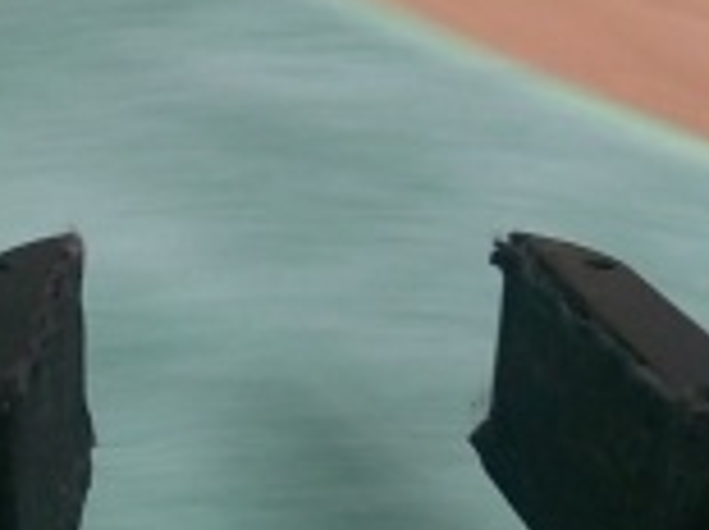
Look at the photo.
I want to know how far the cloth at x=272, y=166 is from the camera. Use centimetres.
17.0 cm
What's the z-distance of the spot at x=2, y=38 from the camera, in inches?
7.3 in
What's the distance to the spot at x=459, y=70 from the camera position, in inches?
7.3 in
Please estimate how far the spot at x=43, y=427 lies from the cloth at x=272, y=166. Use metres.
0.098 m
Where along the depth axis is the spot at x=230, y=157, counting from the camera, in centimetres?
17.1 cm
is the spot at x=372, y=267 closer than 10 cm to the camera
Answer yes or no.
no
